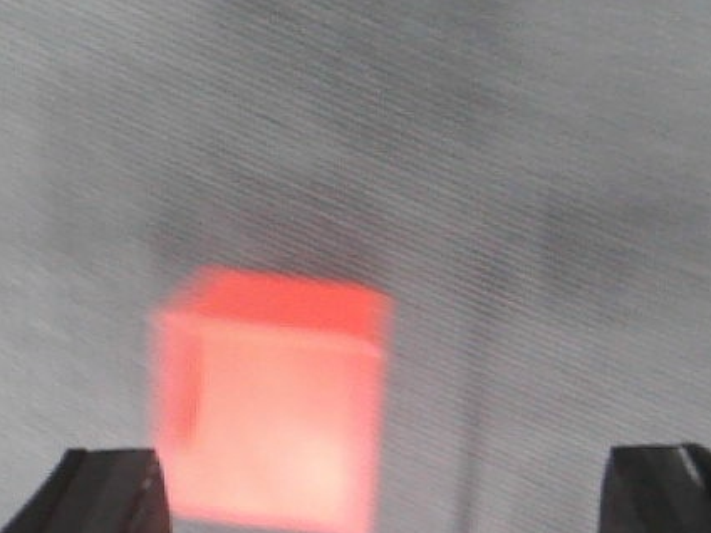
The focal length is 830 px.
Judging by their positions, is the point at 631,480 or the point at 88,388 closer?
the point at 631,480

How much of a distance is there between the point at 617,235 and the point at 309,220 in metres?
0.06

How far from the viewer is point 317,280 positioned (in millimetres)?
162

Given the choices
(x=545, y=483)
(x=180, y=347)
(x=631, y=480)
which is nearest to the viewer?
(x=631, y=480)

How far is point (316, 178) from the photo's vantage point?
0.16 meters

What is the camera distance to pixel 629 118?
0.15 metres

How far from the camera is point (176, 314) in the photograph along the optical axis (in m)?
0.17

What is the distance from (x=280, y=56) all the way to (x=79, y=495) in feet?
0.28

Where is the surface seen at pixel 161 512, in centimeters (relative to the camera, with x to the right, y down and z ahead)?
(-2.5, 3.2, 11.0)

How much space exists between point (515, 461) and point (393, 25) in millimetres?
89

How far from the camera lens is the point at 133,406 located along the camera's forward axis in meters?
0.17

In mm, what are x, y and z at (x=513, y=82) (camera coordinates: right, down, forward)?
(29, -33, 150)

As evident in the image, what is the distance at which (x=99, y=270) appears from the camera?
0.543 feet

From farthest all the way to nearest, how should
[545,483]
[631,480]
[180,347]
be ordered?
[545,483], [180,347], [631,480]

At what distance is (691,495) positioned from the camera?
9.6 centimetres

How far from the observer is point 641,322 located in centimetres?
15.9

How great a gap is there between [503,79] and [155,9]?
64 millimetres

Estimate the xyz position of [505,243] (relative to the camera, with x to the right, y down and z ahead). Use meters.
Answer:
(0.029, -0.004, 0.157)

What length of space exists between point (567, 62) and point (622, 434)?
7.3cm

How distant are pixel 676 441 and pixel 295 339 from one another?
0.08m

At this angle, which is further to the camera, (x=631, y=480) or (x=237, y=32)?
(x=237, y=32)

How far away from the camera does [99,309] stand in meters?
0.17
